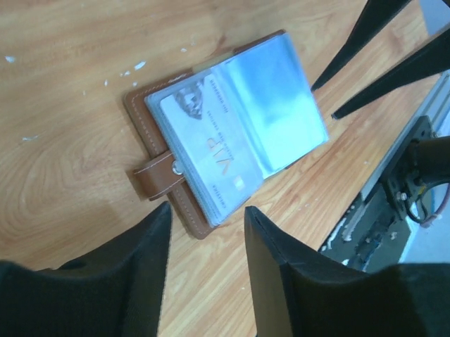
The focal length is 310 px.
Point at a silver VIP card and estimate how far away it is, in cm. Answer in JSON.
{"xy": [194, 115], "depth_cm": 19.7}
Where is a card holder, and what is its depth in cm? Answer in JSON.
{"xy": [161, 182], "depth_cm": 17.9}
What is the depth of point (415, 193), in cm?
41.1
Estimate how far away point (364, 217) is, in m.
0.348
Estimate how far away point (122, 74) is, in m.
0.184
